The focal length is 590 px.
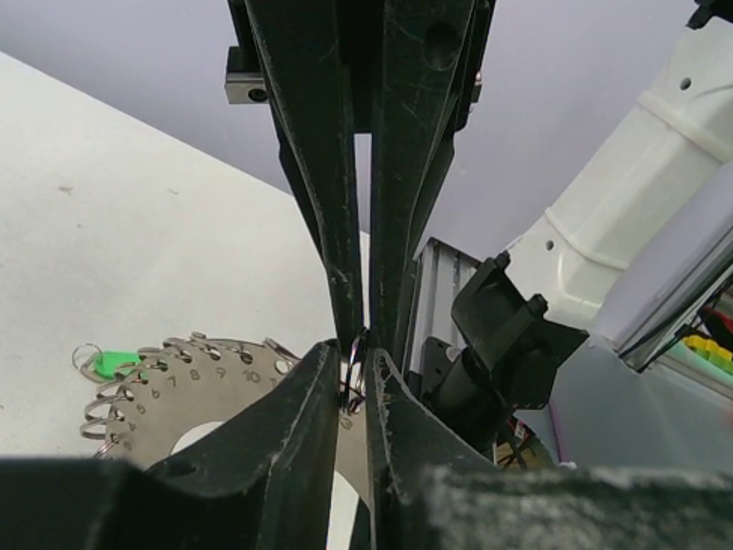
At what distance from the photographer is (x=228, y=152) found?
731mm

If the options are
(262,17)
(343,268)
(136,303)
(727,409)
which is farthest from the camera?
(727,409)

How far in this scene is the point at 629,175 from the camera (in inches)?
13.92

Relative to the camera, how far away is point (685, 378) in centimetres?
77.7

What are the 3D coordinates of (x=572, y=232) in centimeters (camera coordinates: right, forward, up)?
(13.2, 37.7, 2.7)

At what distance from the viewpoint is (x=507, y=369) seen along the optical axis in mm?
409

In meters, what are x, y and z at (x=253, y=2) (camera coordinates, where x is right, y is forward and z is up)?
(-0.023, 0.123, 0.056)

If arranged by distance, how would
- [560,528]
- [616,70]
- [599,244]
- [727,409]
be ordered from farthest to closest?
[727,409]
[616,70]
[599,244]
[560,528]

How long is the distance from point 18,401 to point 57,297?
0.314 feet

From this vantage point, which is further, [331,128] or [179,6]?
[179,6]

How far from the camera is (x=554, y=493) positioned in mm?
33

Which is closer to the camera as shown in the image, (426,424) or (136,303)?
(426,424)

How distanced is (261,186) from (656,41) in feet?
1.452

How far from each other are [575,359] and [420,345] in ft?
0.733

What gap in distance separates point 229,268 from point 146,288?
86mm

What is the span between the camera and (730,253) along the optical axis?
0.652 meters

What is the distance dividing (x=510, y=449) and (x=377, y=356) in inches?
16.38

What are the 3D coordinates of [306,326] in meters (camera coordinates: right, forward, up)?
(-0.052, 0.516, -0.045)

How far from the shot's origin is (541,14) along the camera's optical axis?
605mm

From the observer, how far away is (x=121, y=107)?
721 millimetres

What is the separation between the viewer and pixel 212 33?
66.4cm

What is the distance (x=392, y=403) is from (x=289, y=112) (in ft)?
0.231

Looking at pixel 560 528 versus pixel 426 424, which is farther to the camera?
pixel 426 424
